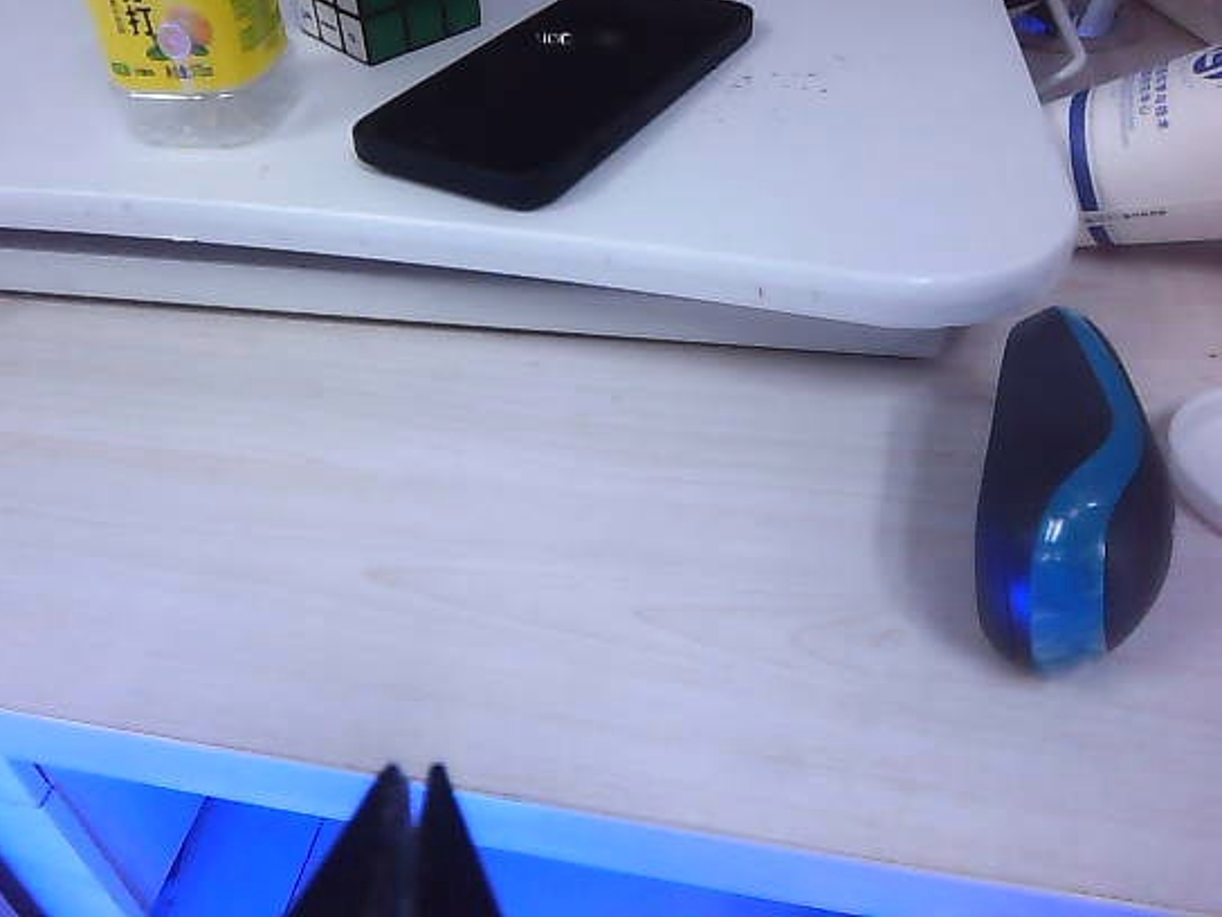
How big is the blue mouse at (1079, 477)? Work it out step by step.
Actual span ≈ 8.3 cm
Endpoints: (1061, 665), (1094, 327)
Span in the image = √((1094 − 1061)² + (665 − 327)²) = 340 px
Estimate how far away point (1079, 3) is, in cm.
50.4
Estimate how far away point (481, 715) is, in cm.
25.1
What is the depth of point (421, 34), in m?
0.421
